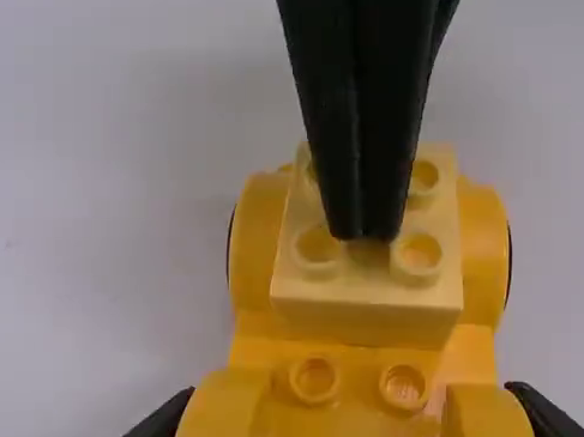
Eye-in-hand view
Q1. What's the left-right separation from the fingertips to the pale yellow studded block at column 367, row 311 (millimeters)?
A1. Right by 2 millimetres.

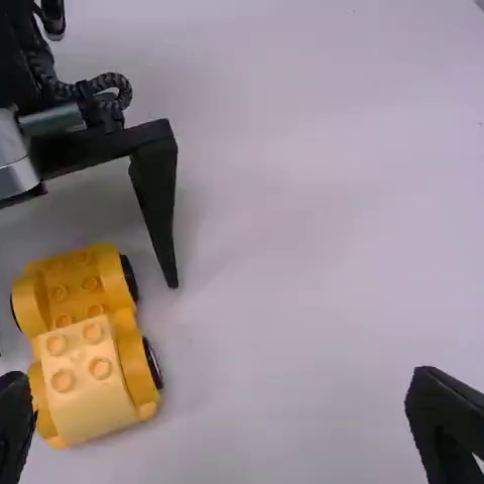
Q2. What's the left-right separation from the fingertips to the block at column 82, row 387 (millimeters)?
A2. Left by 59 millimetres.

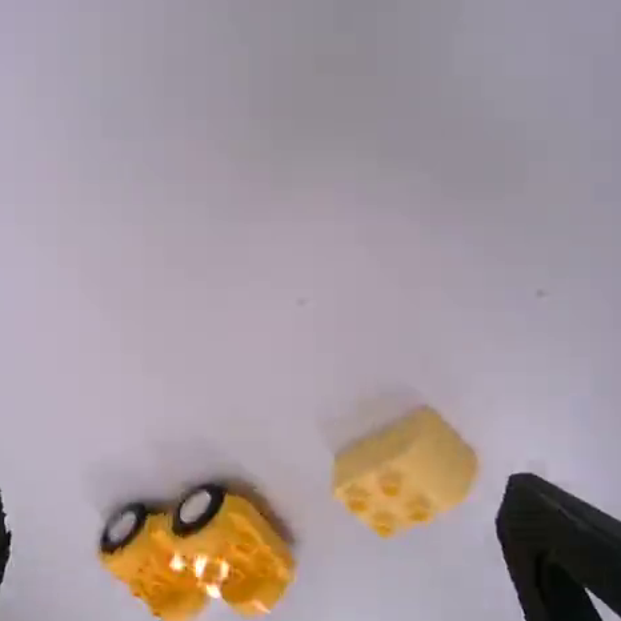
Q3. What's the left-right separation from the fingertips to the yellow block (millimeters)?
A3. Right by 56 millimetres.

